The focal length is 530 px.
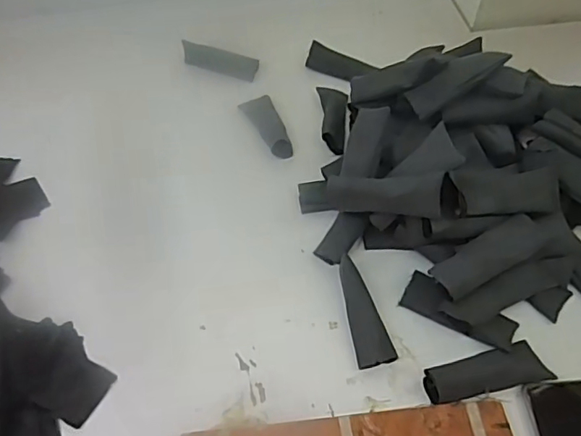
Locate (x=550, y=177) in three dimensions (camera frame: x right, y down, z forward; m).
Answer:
(0.241, -0.038, 0.503)

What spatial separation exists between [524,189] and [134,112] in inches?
19.10

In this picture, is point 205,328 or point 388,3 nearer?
point 205,328

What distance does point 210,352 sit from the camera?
0.498 metres

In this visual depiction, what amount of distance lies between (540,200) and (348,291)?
0.194 meters

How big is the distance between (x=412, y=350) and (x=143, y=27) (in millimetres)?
645

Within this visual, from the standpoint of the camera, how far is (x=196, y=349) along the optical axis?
1.640 feet

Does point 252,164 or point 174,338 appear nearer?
point 174,338

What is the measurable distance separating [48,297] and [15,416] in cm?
12.9

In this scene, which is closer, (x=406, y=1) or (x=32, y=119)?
(x=32, y=119)

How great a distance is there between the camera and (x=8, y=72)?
771 mm

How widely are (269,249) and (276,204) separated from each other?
64mm

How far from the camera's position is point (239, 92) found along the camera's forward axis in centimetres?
70.9

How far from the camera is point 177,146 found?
667 millimetres

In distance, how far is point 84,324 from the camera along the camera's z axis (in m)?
0.520

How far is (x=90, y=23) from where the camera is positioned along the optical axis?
0.845 metres

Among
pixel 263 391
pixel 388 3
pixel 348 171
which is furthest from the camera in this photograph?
pixel 388 3

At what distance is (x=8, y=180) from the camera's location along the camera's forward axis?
2.037 ft

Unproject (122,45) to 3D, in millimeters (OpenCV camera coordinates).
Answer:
(-257, -263, 796)

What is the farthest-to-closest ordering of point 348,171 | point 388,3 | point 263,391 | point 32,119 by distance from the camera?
point 388,3
point 32,119
point 348,171
point 263,391

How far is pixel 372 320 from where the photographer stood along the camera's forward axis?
497mm

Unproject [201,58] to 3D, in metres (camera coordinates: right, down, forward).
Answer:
(-0.124, -0.223, 0.731)

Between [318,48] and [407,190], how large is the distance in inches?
13.05
